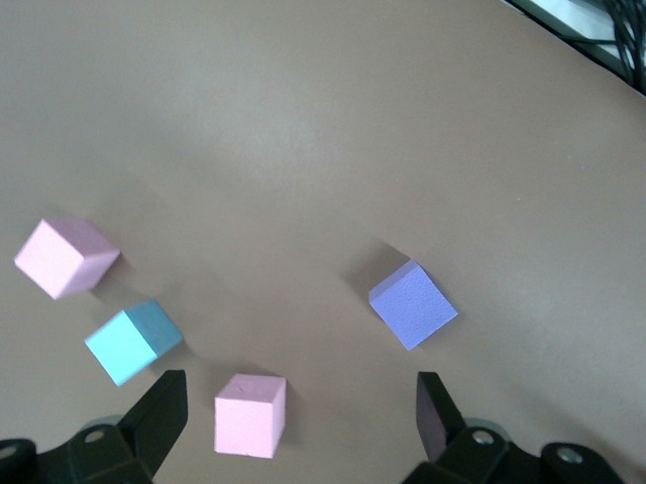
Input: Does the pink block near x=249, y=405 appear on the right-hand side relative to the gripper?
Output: No.
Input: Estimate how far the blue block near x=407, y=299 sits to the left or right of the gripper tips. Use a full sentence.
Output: The lateral move that lines the hand up with the blue block near x=407, y=299 is 87 mm right.
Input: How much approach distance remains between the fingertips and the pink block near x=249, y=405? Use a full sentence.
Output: In the gripper's forward direction, the gap from the tips to the pink block near x=249, y=405 measures 225 mm.
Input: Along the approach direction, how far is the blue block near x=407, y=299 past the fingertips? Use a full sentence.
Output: The forward offset of the blue block near x=407, y=299 from the gripper's fingertips along the approach axis is 210 mm.
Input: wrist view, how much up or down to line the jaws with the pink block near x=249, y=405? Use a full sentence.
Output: In the wrist camera image, the vertical offset of the pink block near x=249, y=405 from the gripper's pointing line is 122 mm down.
